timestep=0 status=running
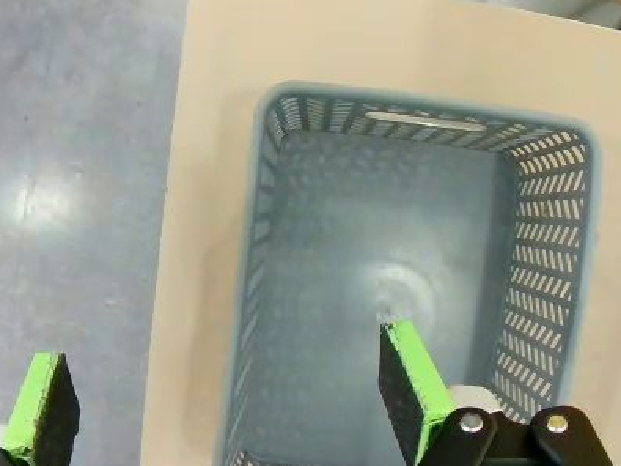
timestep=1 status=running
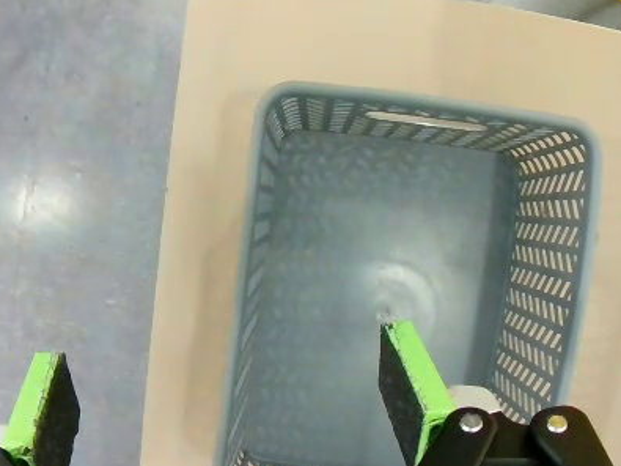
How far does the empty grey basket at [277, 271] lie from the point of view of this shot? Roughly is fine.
Looks like 45cm.
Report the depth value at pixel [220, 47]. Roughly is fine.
Close to 45cm.
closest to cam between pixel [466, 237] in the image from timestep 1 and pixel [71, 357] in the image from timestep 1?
The nearer one is pixel [466, 237] in the image from timestep 1.
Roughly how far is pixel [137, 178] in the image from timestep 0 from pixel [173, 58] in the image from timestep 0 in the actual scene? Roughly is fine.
Roughly 31cm.
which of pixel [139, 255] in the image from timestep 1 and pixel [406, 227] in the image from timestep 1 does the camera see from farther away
Pixel [139, 255] in the image from timestep 1 is further away.
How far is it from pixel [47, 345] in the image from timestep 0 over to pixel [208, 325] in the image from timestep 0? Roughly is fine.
It comes to 108cm.
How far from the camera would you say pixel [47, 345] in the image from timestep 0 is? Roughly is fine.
134cm.
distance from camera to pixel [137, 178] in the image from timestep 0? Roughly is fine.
Roughly 133cm.
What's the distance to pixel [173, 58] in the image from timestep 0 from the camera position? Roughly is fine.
Pixel [173, 58] in the image from timestep 0 sits about 131cm away.
